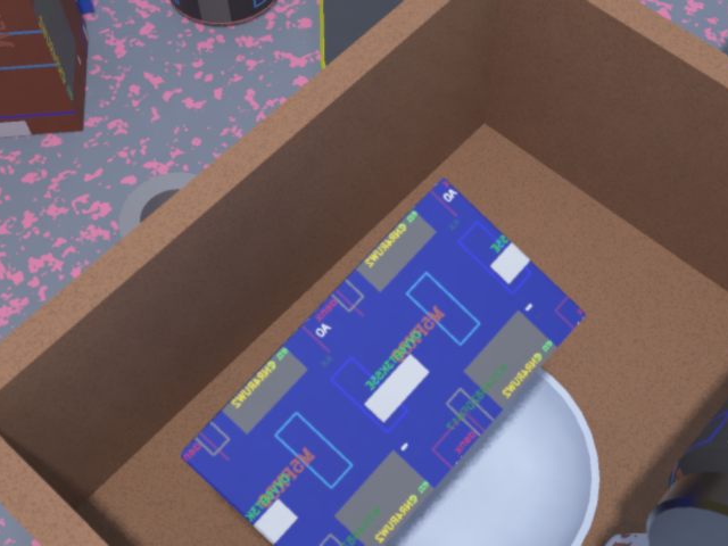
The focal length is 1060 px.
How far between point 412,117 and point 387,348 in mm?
151

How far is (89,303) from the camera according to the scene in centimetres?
36.3

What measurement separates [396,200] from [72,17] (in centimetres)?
19.1

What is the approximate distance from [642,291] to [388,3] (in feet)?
0.69

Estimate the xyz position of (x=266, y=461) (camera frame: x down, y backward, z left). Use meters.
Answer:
(0.060, -0.340, 0.031)

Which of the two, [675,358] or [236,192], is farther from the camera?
[675,358]

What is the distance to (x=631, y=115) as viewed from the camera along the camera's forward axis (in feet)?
1.49

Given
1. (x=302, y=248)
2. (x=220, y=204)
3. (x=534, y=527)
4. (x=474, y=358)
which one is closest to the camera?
(x=474, y=358)

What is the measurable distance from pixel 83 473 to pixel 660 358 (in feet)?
0.83

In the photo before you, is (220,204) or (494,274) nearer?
(494,274)

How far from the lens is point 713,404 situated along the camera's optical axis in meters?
0.47

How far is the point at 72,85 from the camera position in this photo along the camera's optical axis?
1.740ft

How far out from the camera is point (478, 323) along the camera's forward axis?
356 mm

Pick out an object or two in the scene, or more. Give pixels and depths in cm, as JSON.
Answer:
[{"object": "box", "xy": [386, 381], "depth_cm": 34.9}]

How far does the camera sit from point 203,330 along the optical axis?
437 millimetres

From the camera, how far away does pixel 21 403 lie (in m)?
0.36

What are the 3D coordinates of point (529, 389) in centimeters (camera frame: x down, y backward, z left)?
(4.9, -44.9, -7.0)

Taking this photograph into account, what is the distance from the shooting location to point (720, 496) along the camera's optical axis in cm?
29.6
